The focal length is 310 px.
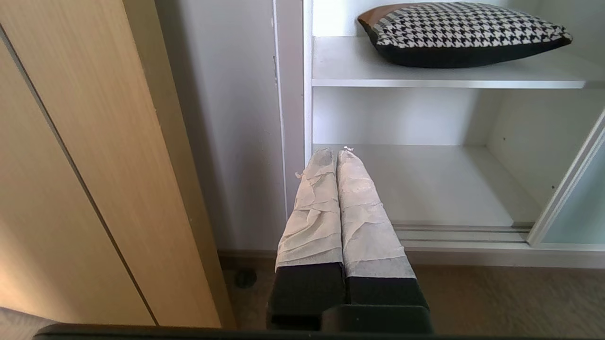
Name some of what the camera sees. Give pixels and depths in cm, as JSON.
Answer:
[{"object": "houndstooth cushion", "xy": [463, 30], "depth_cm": 69.2}, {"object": "wooden panel", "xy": [94, 165], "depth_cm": 32.1}]

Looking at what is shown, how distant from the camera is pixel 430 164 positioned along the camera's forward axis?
1.219 metres

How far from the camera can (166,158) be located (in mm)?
296

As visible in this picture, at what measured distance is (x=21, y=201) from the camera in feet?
1.248

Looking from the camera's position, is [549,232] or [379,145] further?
[379,145]

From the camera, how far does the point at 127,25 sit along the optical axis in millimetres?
225

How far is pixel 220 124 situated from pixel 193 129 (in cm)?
6.0

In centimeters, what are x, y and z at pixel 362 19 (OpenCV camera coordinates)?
(18.8, -50.4, 100.4)

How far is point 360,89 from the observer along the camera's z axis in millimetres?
1193

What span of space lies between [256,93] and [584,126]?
862 millimetres

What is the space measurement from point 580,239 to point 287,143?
0.881 metres

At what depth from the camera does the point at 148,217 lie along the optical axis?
35.7cm

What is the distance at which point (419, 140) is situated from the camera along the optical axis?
52.00 inches

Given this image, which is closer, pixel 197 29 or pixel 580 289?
pixel 197 29

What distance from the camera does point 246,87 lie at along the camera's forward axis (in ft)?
1.903

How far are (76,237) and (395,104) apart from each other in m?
1.116

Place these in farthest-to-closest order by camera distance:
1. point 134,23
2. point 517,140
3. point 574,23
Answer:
1. point 517,140
2. point 574,23
3. point 134,23

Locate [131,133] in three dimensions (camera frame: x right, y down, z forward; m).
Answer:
(-0.161, -0.037, 0.286)
